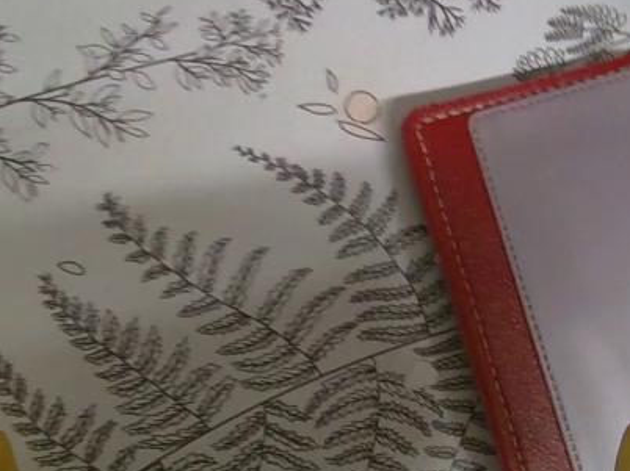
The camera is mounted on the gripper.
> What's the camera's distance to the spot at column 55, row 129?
12.1 centimetres.
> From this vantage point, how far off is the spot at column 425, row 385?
12.9 centimetres.
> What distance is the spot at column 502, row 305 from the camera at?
12.4 centimetres.
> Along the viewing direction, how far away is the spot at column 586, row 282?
12.8 centimetres.
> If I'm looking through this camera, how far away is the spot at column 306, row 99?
12.9 centimetres.
